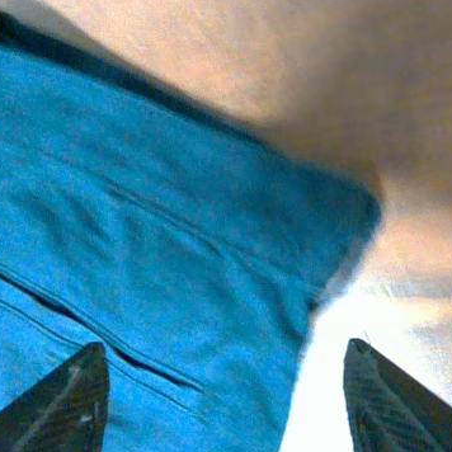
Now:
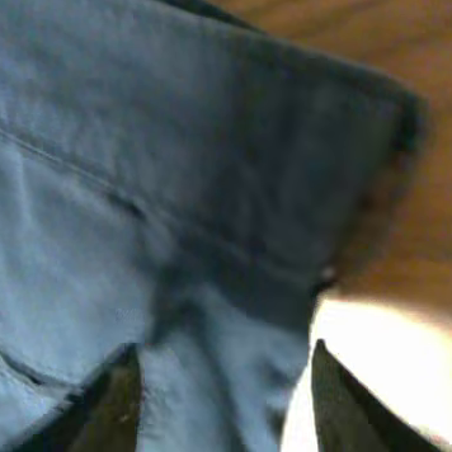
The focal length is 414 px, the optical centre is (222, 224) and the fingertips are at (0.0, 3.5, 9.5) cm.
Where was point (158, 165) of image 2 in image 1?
[232, 225]
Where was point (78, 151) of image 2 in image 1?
[185, 215]
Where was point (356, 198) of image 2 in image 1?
[341, 246]
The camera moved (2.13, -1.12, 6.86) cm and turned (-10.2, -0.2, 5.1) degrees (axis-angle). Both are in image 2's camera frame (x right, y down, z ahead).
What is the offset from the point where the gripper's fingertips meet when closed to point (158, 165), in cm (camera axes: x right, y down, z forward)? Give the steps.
In image 1: (232, 225)
Lens distortion: small
Without the rotation = (232, 225) rotated by (10.2, 0.2, -5.1) degrees = (230, 150)
Disparity in x = 230 - 158 = 72 px
Pixels from centre = 230 - 222 = 8 px
Depth = (focal length * move right - pixels from centre * move ahead) / disparity = (414 * 2.13 - 8 * 6.86) / 72 = (881.82 - 54.88) / 72 = 826.94 / 72 = 11.5 cm
Right of the camera = (x - centre x) * depth / focal length = (158 - 222) * 11.5 / 414 = -1.8 cm
Down from the camera = (y - centre y) * depth / focal length = (165 - 224) * 11.5 / 414 = -1.6 cm
From the fingertips = (right, down, depth) - fingertips = (-1.8, -1.6, 11.5) - (0.0, 3.5, 9.5) = (-1.8, -5.1, 2.0) cm
Between the fingers? no
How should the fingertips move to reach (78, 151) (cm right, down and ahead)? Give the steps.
In image 1: (185, 215)
Lens distortion: small
Without the rotation = (185, 215) rotated by (10.2, 0.2, -5.1) degrees = (182, 144)
Disparity in x = 182 - 78 = 104 px
Pixels from centre = 182 - 222 = -40 px
Depth = (focal length * move right - pixels from centre * move ahead) / disparity = (414 * 2.13 - (-40) * 6.86) / 104 = (881.82 - (-274.4)) / 104 = 1156.22 / 104 = 11.1 cm
Right of the camera = (x - centre x) * depth / focal length = (78 - 222) * 11.1 / 414 = -3.9 cm
Down from the camera = (y - centre y) * depth / focal length = (151 - 224) * 11.1 / 414 = -2.0 cm
From the fingertips = (right, down, depth) - fingertips = (-3.9, -2.0, 11.1) - (0.0, 3.5, 9.5) = (-3.9, -5.5, 1.6) cm
Between the fingers? no
